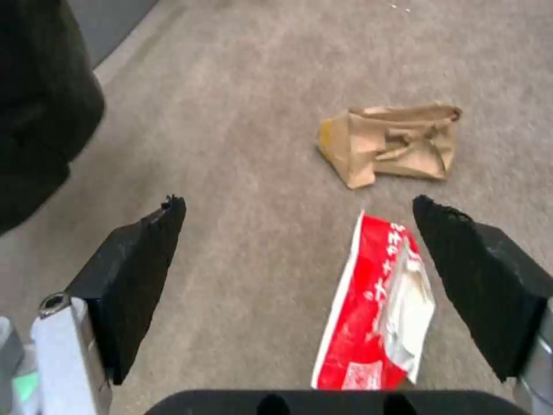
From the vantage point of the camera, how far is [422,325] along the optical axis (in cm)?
27.9

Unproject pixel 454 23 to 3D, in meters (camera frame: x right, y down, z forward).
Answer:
(0.323, -0.253, 0.508)

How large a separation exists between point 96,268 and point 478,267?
0.375 feet

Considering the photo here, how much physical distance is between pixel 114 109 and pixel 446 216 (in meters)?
0.657

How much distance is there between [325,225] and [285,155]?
0.116 m

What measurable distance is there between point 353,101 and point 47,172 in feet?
1.339

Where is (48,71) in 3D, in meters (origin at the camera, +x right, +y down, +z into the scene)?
(-0.173, -0.078, 0.211)

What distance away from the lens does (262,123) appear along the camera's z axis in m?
0.482

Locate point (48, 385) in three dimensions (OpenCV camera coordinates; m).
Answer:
(-0.046, 0.027, 0.057)

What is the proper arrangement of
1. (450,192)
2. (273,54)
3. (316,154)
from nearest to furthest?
(450,192) < (316,154) < (273,54)

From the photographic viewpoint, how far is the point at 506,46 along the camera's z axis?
453 mm

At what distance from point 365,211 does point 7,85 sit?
1.154 ft

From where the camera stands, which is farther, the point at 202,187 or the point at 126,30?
the point at 126,30

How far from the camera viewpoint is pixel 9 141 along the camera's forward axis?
204mm

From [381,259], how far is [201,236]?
0.237 meters

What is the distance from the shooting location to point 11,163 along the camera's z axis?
8.28 inches

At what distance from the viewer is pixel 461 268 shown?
0.308 ft

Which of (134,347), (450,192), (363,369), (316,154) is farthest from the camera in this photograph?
(316,154)

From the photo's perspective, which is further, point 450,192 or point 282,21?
point 282,21

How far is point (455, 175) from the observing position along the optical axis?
0.362 m

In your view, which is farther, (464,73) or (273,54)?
(273,54)

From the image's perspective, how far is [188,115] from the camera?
1.748ft

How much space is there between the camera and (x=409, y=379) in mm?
259
